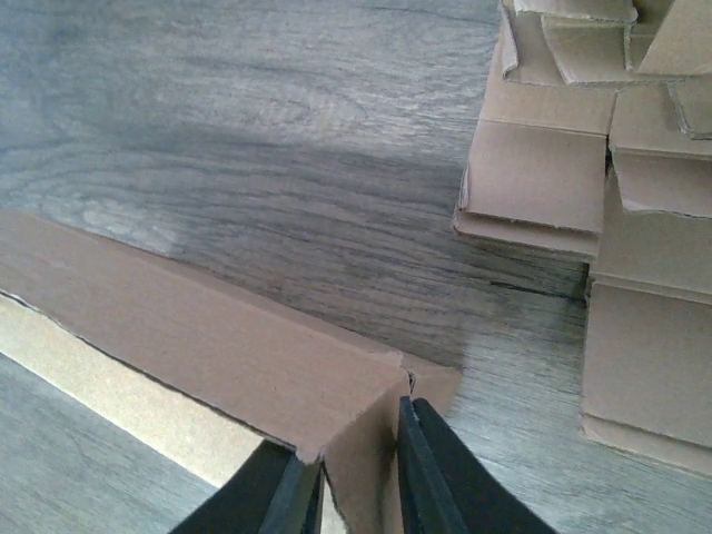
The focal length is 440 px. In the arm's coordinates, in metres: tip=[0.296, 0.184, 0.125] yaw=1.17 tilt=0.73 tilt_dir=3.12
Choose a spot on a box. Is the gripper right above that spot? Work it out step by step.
Box: pixel (317, 388)
Where the gripper would land: (361, 423)
Error right in the image ≈ -0.009 m
Error up in the image ≈ 0.007 m
Image right, in the arm's axes = (cos(yaw), sin(yaw)) = (cos(1.17), sin(1.17)) = (0.390, 0.921)
Image up, in the arm's axes = (-sin(yaw), cos(yaw)) = (-0.921, 0.390)
Move = error right · image right + error up · image up = -0.009 · (0.390, 0.921) + 0.007 · (-0.921, 0.390) = (-0.010, -0.006) m
Goal = tip + move = (0.296, 0.184) + (-0.010, -0.006) = (0.286, 0.178) m
Distance to move = √((-0.010)² + (-0.006)²) = 0.012 m
Lined up (within 0.02 m)? 0.012 < 0.02, so yes
